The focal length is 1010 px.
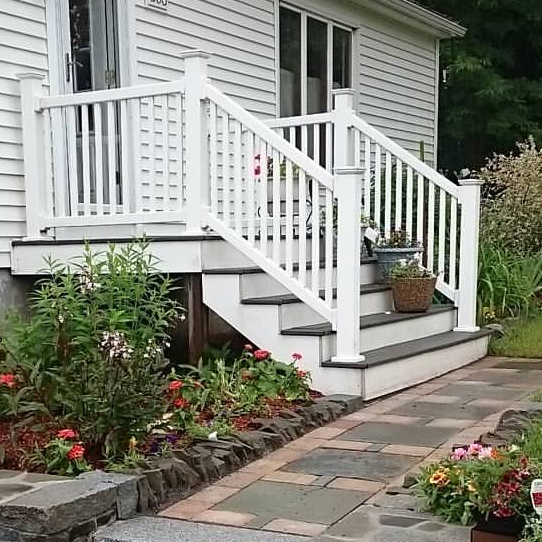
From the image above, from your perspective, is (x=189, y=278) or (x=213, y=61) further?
(x=213, y=61)

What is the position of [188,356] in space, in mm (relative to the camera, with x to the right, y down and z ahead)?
(-465, 482, 5657)

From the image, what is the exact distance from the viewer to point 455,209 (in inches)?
282

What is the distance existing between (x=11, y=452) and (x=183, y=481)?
0.72 meters

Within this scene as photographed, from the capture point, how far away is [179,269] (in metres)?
5.71

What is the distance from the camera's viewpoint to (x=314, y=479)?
3.87 metres

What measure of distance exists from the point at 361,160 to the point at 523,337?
223 cm

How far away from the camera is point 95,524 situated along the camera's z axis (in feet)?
10.5

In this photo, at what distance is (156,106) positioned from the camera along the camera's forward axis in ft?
23.2

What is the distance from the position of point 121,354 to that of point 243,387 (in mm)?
1212

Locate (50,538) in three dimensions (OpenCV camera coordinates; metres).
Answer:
(-0.68, 0.82, 3.00)

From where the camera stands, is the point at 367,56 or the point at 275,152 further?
the point at 367,56

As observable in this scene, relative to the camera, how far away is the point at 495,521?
2.44 meters

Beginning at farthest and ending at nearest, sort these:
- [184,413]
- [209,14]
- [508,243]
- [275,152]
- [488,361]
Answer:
[508,243] → [209,14] → [488,361] → [275,152] → [184,413]

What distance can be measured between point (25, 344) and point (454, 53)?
14.2m

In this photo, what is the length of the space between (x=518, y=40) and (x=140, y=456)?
16.4m

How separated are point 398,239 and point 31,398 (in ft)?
11.2

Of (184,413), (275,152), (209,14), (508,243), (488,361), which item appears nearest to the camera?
(184,413)

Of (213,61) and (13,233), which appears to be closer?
(13,233)

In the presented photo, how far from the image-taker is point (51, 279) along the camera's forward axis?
6.04m

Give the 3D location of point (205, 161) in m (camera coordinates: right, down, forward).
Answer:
(-0.38, -0.62, 5.87)

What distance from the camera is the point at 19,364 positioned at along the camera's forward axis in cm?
438

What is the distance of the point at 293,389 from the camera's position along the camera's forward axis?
5.19 metres
